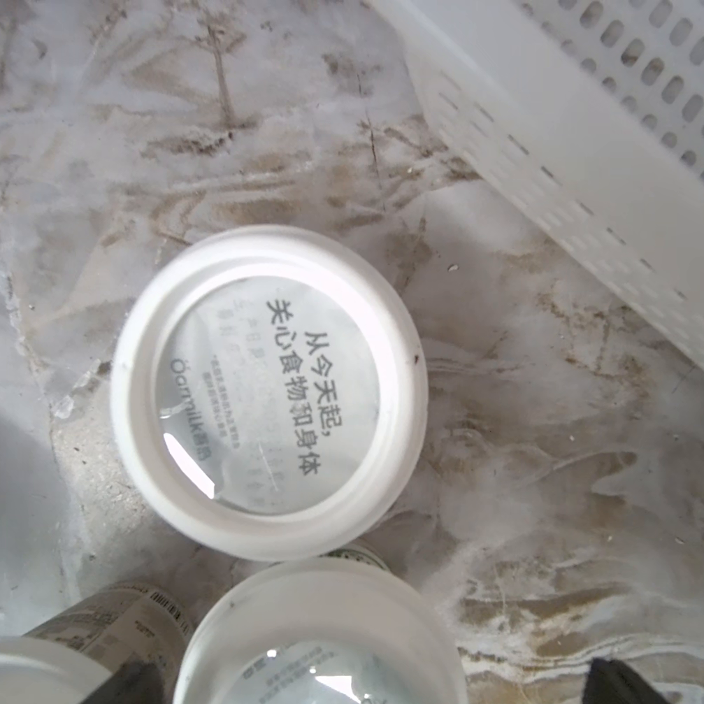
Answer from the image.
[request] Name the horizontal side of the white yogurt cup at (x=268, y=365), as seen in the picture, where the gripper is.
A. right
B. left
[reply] A.
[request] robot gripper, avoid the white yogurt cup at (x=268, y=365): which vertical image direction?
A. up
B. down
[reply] B.
